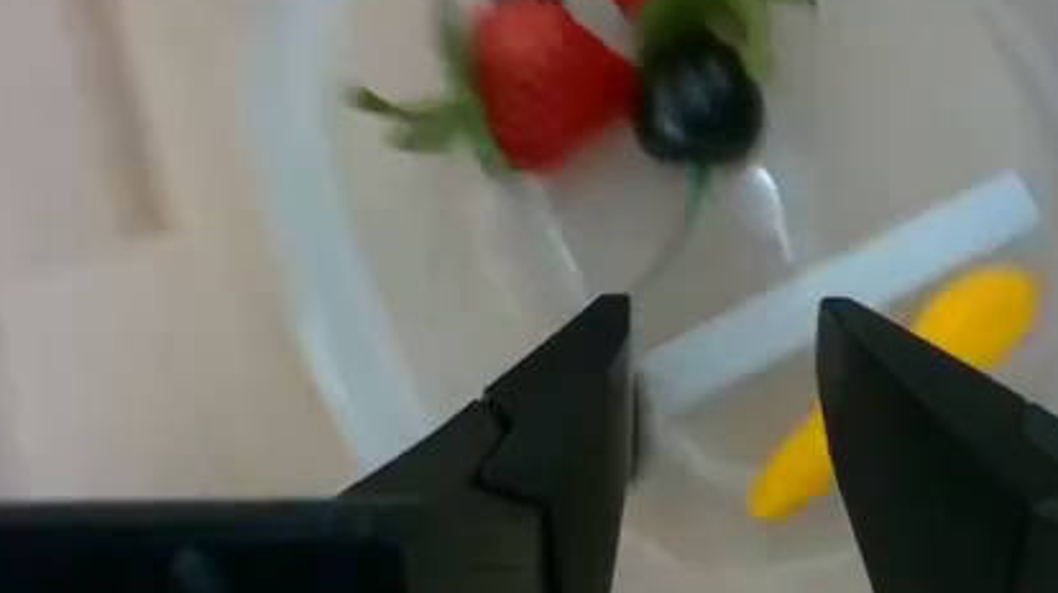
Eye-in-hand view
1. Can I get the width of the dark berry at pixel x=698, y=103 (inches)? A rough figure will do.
1 inch
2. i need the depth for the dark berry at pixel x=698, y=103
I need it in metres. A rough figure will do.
0.15 metres
